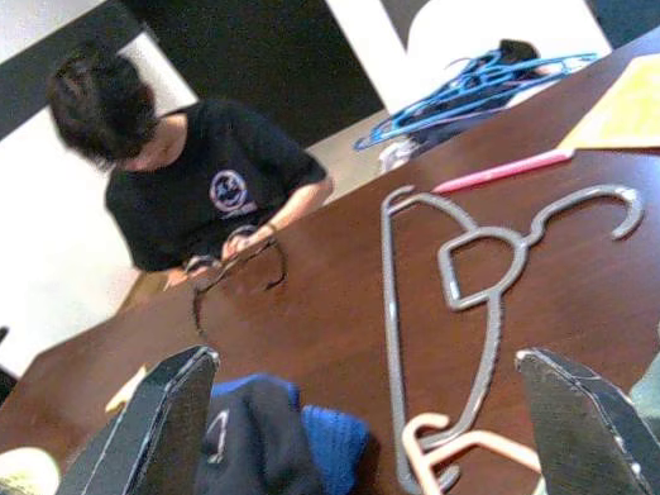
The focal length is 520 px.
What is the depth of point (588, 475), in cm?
8.1
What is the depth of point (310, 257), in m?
0.57
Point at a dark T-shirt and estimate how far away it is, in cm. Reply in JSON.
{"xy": [237, 169], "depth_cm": 102.1}
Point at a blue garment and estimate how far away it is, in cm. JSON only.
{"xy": [335, 434], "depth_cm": 30.9}
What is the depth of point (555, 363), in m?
0.09
